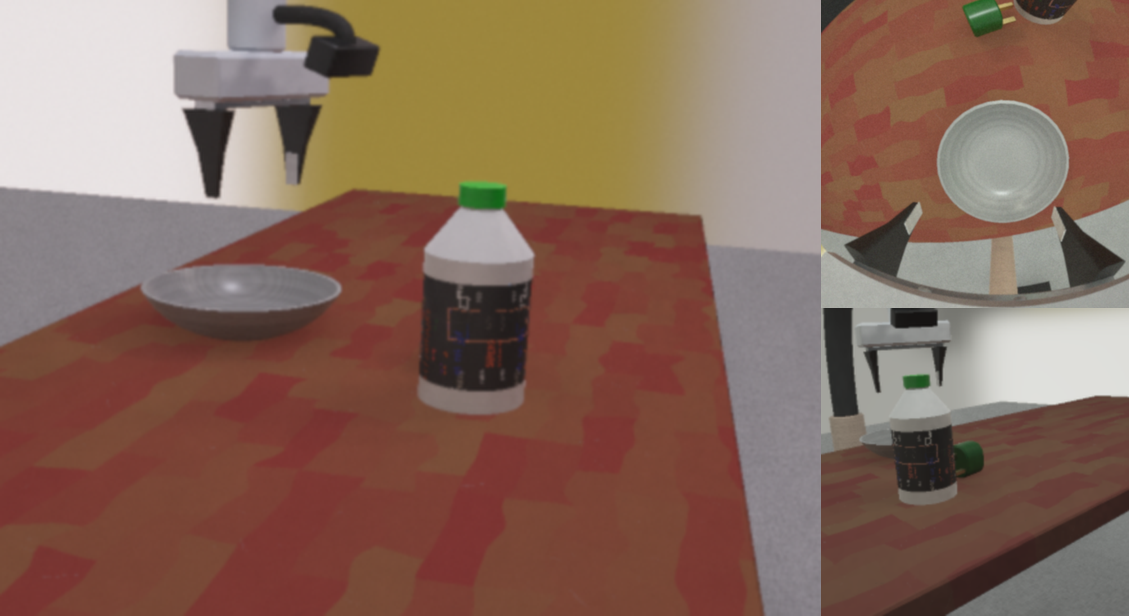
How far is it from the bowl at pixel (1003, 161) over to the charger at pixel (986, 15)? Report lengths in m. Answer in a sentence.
A straight line from the bowl at pixel (1003, 161) to the charger at pixel (986, 15) would be 0.171 m long.
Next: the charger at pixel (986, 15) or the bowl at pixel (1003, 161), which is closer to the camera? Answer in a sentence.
Measured from the camera, the closer of the charger at pixel (986, 15) and the bowl at pixel (1003, 161) is the charger.
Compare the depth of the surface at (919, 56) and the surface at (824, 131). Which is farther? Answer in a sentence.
Of the surface at (919, 56) and the surface at (824, 131), the one sitting further away is the surface at (824, 131).
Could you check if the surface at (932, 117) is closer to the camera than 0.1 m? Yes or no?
No
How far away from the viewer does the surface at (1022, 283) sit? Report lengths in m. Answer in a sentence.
From where the picture was taken, the surface at (1022, 283) is about 1.374 m away.
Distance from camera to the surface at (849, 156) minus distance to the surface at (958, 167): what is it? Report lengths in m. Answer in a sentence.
The depth of the surface at (849, 156) exceeds that of the surface at (958, 167) by 0.042 m.
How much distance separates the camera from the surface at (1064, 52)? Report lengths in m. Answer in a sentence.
Looking through the camera, the surface at (1064, 52) is about 0.152 m away.
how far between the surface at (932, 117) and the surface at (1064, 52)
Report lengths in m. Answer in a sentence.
The distance from the surface at (932, 117) to the surface at (1064, 52) is 0.189 m.
